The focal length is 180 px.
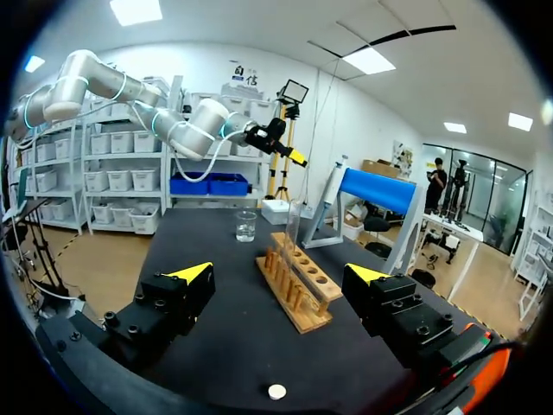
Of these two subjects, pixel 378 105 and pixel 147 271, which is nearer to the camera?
pixel 147 271

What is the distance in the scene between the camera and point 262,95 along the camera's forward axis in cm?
225.0

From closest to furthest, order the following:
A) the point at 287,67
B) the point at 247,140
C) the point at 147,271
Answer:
the point at 147,271, the point at 247,140, the point at 287,67

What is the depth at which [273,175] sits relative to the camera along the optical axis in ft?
6.50

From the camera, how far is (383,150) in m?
3.55

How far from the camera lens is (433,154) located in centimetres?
412.6

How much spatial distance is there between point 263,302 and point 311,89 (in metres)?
3.02

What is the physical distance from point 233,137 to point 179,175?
181.3cm

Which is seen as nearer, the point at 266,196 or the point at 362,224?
the point at 266,196

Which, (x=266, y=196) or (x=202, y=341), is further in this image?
(x=266, y=196)

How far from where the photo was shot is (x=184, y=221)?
2.054 feet

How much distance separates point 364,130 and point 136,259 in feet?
13.44

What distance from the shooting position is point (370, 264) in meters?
0.49

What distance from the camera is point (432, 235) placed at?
2262mm

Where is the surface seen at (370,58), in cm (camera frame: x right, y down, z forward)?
(123.4, -196.7, 168.4)

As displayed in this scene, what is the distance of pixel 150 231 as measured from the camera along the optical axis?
1.57 metres

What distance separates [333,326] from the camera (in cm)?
27.1

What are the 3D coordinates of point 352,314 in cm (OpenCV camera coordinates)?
(14.7, 23.0, 30.0)

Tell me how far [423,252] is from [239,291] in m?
3.06

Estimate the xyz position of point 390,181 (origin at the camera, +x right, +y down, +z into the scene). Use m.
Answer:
(0.253, -0.045, 0.360)

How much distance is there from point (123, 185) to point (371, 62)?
3.52 m

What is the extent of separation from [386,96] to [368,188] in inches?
148.33

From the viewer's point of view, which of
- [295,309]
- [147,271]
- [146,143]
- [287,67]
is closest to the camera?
[295,309]
